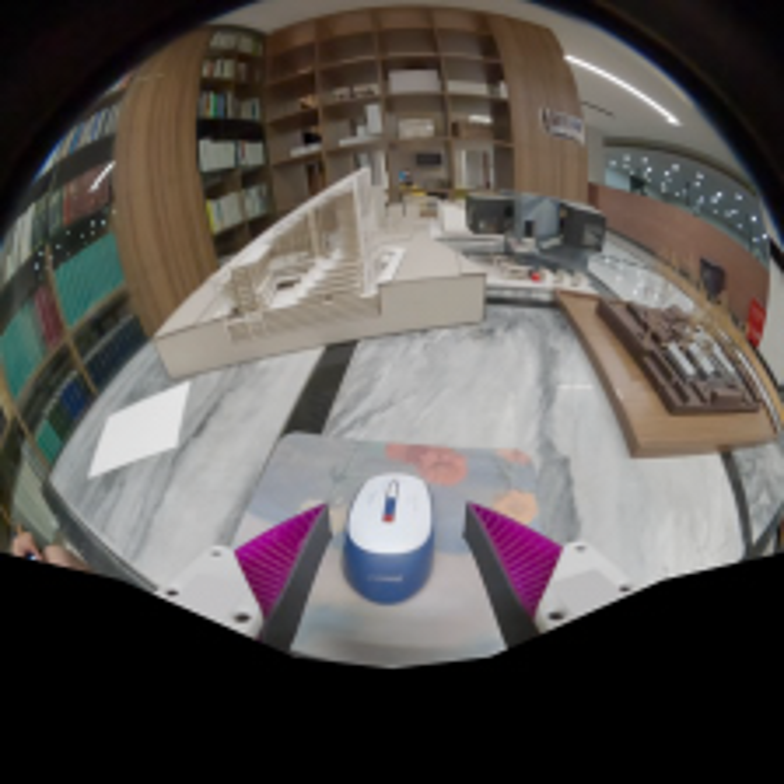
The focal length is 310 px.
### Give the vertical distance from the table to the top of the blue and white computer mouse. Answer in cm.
~4.0 cm

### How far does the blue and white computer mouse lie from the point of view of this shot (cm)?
~18.8 cm

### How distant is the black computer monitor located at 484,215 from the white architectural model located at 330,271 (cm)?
~44.0 cm

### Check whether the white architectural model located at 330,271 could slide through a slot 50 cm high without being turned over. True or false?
true

